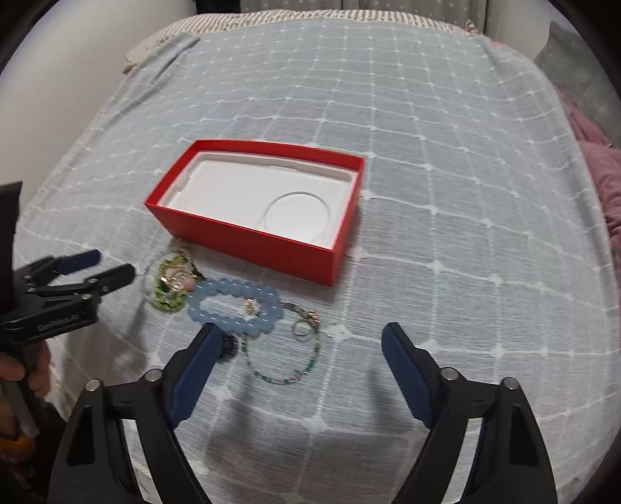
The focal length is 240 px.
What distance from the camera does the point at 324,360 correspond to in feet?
0.533

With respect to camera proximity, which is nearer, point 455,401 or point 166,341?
point 455,401

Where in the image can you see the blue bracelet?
[233, 304]

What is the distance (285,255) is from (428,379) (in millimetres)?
122

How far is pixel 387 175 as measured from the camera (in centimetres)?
24.6

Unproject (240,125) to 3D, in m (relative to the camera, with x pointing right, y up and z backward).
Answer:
(-0.098, 0.210, -0.319)

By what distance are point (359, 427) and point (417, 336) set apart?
81 mm

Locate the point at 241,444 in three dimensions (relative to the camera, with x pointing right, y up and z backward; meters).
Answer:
(-0.046, -0.135, -0.132)

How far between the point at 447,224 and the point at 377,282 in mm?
105

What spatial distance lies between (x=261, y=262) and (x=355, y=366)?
0.110m

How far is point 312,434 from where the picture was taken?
0.442 feet

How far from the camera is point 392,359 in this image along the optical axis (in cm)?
9.7

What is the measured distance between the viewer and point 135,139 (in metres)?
0.365

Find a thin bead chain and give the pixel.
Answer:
(307, 365)

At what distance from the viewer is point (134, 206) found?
257 mm

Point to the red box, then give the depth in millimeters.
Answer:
[268, 240], 156 millimeters

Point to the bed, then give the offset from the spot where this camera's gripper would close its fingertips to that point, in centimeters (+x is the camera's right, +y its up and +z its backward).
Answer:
(446, 128), offset (23.6, 25.6, -16.9)

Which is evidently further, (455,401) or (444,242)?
(444,242)

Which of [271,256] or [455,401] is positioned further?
[271,256]

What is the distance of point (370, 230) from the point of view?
0.213 meters

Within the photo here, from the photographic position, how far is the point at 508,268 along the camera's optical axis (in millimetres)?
179
